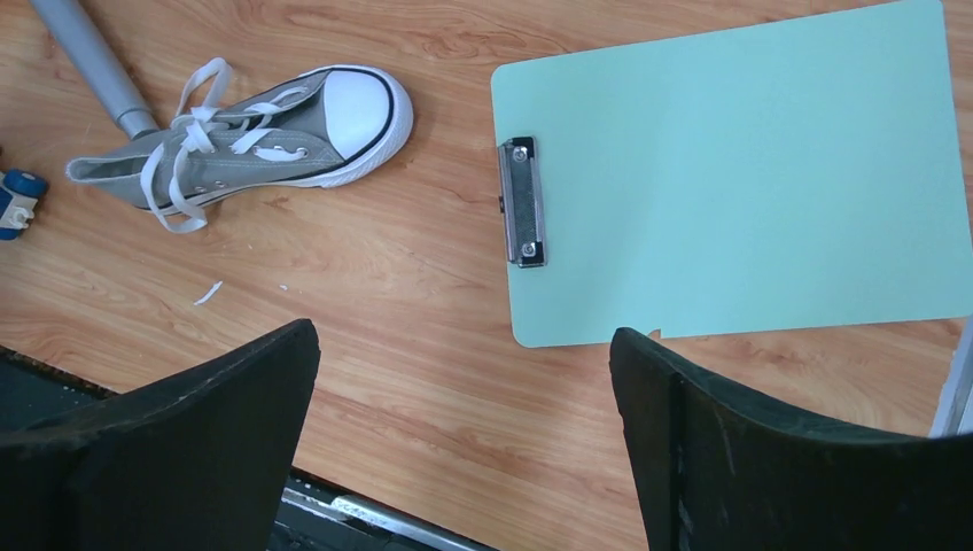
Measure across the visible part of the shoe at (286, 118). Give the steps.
Actual size ≈ 24.8 cm
Opposite edges: (80, 183), (399, 84)
Size in the image = √((399 − 80)² + (183 − 84)²) = 334 px
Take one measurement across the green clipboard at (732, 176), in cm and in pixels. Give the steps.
Actual size ≈ 21.7 cm
Opposite edges: (720, 33), (746, 331)
Size in the image = √((746 − 720)² + (331 − 33)²) = 299 px
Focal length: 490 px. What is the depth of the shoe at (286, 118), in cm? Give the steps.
Depth = focal length × actual size / size in the image = 490 × 24.8 / 334 = 36.4 cm
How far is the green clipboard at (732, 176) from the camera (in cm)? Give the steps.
Depth = focal length × actual size / size in the image = 490 × 21.7 / 299 = 35.6 cm
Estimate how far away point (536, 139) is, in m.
0.375
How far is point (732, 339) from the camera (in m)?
0.349
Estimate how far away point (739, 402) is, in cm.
8.2
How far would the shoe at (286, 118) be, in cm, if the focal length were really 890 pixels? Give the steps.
Depth = focal length × actual size / size in the image = 890 × 24.8 / 334 = 66.1 cm
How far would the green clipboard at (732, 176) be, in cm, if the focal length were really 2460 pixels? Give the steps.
Depth = focal length × actual size / size in the image = 2460 × 21.7 / 299 = 178.5 cm
